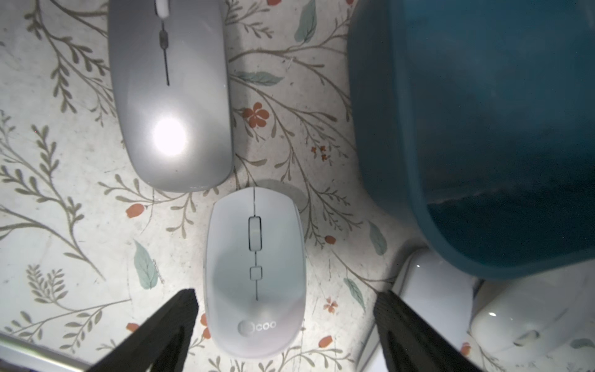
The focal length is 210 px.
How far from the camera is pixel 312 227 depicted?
0.140 meters

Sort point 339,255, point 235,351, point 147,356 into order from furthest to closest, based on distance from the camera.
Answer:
1. point 339,255
2. point 235,351
3. point 147,356

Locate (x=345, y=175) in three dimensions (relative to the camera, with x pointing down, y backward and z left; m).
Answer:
(-0.005, -0.140, -0.037)

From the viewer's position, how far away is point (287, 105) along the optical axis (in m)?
0.131

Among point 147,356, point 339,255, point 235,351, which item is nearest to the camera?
point 147,356

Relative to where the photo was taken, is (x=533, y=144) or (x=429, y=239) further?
(x=533, y=144)

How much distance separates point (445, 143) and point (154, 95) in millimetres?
180

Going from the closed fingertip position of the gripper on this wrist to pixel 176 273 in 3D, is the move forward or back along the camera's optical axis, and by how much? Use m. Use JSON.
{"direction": "forward", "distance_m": 0.034}

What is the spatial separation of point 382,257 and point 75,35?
0.223 m

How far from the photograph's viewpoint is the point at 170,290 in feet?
0.425

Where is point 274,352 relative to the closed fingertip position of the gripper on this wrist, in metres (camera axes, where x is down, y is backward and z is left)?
(0.031, -0.012, 0.009)

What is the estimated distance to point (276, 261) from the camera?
0.356 feet

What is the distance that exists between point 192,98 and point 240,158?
0.040 metres

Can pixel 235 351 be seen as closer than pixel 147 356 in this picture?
No

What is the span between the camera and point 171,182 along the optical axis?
112mm

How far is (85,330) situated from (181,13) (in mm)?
176

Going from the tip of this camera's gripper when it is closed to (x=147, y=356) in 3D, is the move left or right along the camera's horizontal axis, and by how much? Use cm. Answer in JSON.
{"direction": "left", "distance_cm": 4.7}

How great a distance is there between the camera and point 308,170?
0.137 m

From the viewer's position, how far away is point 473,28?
0.473ft

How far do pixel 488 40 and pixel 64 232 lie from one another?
295mm

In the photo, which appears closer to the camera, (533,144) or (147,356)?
(147,356)

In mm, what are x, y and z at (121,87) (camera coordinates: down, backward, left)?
(-42, -98, 80)

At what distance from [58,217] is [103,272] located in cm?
3.8

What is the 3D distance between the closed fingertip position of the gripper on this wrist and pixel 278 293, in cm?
1.3

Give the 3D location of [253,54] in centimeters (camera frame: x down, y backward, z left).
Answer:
(-7.3, -12.7, 2.2)

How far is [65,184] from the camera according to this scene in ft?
0.384

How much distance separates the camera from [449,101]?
14.4 cm
